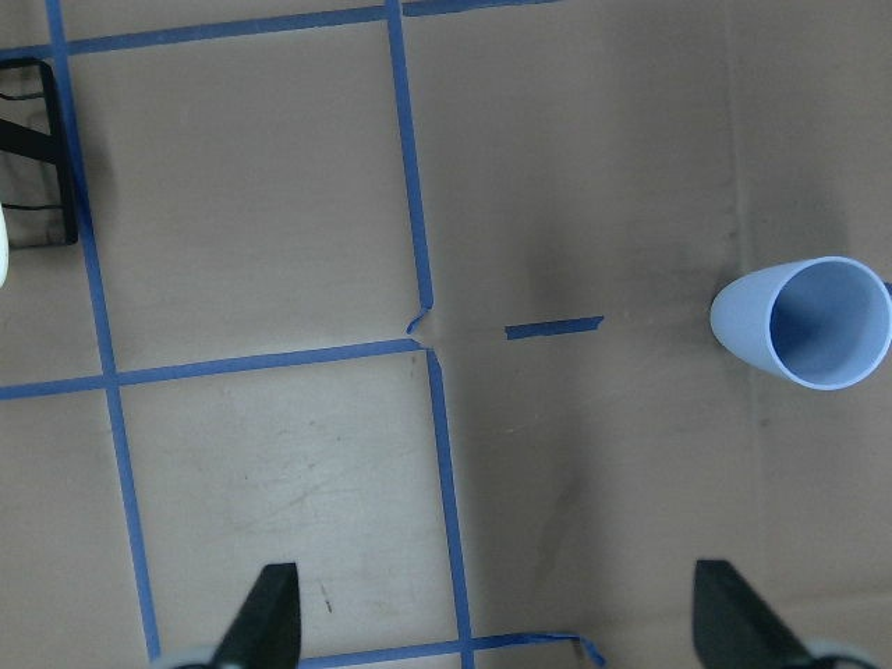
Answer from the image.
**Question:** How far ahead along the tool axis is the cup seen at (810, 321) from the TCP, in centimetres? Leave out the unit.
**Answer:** 29.5

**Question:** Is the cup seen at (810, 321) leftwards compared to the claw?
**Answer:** No.

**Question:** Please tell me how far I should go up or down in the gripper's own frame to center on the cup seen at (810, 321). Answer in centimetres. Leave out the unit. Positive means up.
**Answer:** 3.8

